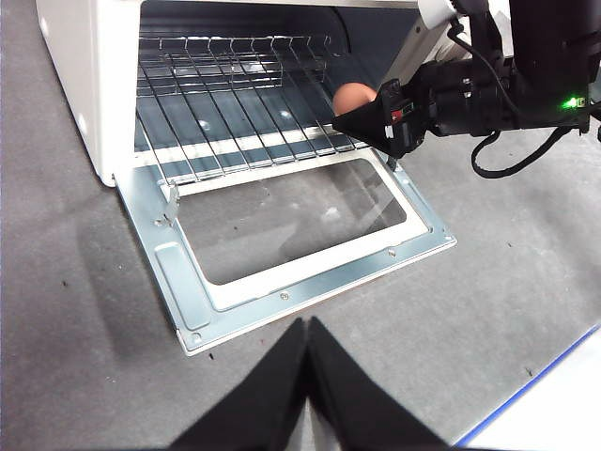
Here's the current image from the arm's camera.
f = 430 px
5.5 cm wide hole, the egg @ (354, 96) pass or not yes
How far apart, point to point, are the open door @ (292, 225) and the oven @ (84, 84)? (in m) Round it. about 0.22 m
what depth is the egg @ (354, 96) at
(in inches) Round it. about 17 in
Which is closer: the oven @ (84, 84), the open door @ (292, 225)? the oven
